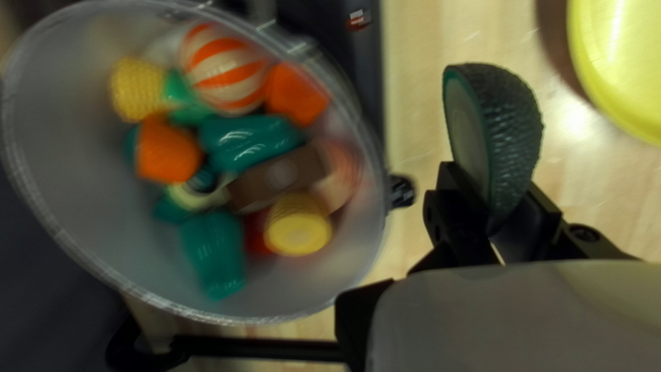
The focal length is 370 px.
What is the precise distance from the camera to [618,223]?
34.0cm

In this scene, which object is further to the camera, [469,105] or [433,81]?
[433,81]

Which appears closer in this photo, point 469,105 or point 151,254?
point 469,105

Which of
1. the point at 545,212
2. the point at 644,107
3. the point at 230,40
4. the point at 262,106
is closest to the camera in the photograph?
the point at 545,212

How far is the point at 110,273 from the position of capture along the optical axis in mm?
221

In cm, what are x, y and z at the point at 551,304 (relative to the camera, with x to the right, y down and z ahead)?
(4.2, 2.2, 6.9)

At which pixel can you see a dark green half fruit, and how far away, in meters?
(513,131), 0.108 meters

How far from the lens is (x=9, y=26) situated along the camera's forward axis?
31.3cm

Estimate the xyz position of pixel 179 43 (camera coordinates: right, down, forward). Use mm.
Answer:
(-83, -81, 201)

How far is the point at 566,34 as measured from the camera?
26.5 centimetres

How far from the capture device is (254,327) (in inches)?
19.02

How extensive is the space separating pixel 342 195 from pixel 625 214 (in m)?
0.287

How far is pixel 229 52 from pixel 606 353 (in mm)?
182

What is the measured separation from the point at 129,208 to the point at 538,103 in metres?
0.316

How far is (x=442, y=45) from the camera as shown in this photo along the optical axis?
0.914 ft

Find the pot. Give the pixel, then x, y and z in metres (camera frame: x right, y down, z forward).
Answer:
(62, 173), at (-0.151, -0.010, 0.206)

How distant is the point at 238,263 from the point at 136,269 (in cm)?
6.7

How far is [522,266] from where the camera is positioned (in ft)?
0.257

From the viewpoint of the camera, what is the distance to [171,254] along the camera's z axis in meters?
0.252
